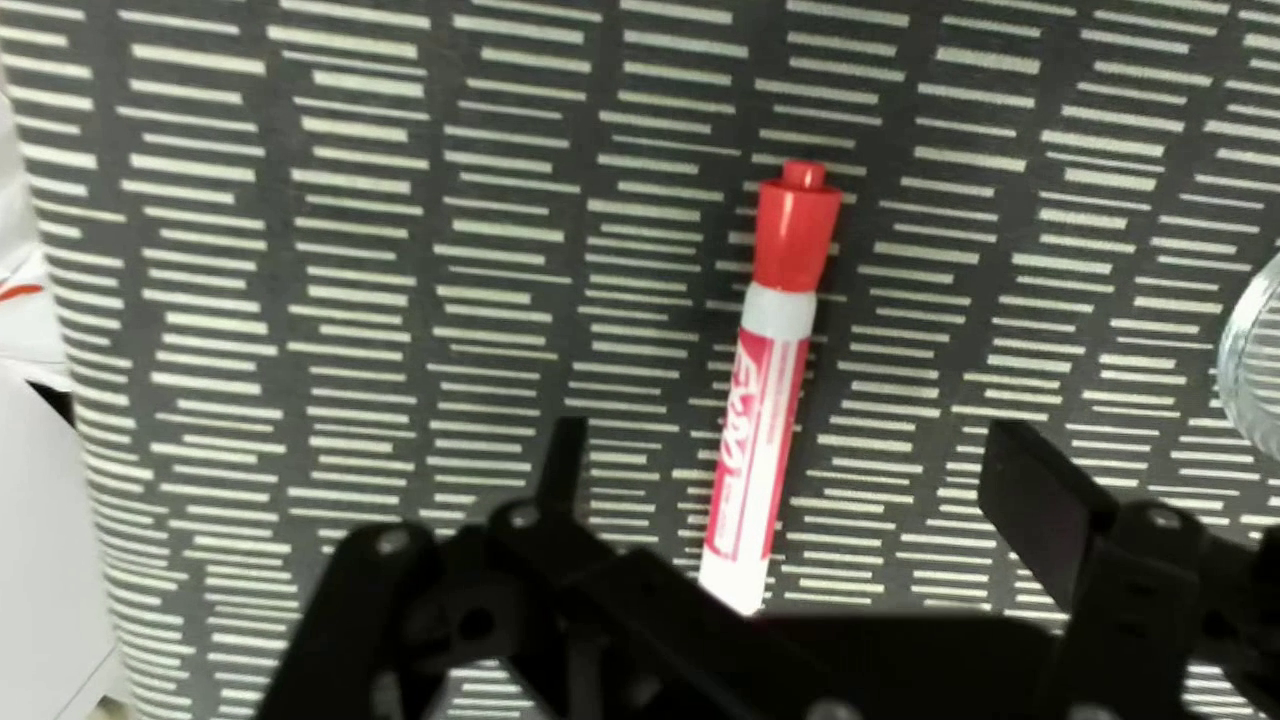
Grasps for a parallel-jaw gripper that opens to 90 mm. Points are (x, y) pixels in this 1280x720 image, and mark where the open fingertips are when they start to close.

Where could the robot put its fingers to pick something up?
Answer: [[683, 387], [831, 397]]

